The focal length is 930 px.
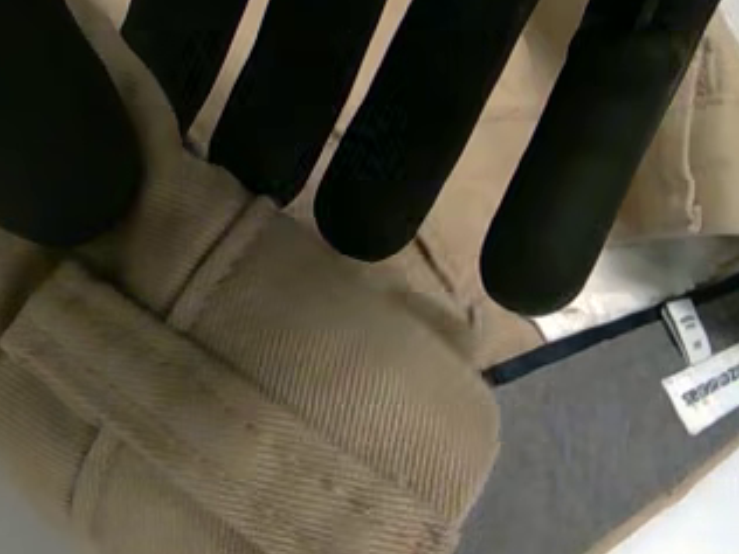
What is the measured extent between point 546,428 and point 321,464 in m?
0.124

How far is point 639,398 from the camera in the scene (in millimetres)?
253

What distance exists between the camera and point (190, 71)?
133 mm

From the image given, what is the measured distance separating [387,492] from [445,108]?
0.054 meters

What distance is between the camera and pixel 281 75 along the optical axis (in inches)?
5.20

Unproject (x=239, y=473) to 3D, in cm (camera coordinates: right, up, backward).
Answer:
(-1.5, -2.3, -10.8)

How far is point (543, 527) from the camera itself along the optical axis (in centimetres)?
20.5

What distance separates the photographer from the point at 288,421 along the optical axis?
0.110m

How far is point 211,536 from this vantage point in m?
0.111

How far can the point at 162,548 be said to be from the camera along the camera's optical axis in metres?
0.112

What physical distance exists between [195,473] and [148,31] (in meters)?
0.065

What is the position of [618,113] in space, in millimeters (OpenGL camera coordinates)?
(32, 21, -126)

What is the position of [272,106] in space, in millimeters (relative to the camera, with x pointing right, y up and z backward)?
(-14, 25, -132)

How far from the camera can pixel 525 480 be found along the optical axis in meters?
0.209

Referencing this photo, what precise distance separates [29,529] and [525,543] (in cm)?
10.8

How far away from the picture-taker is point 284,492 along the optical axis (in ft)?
0.355
